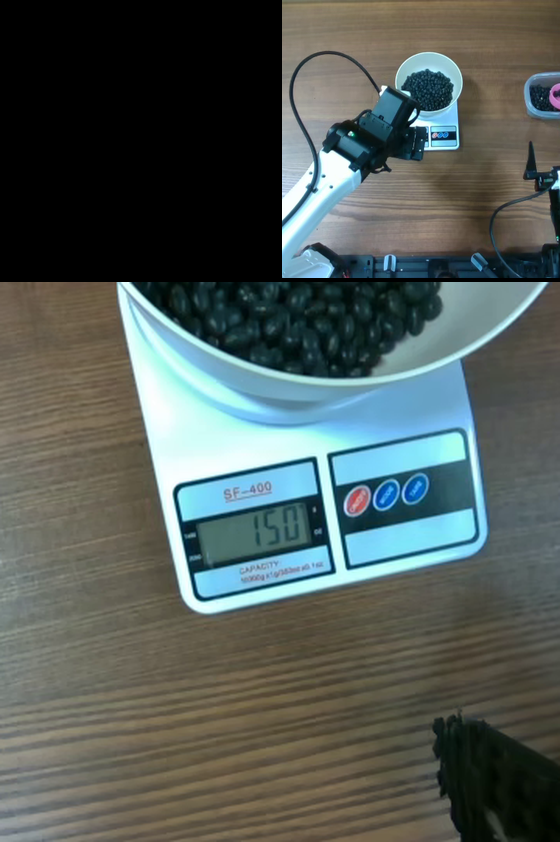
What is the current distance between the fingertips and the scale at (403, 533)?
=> 7.0 inches
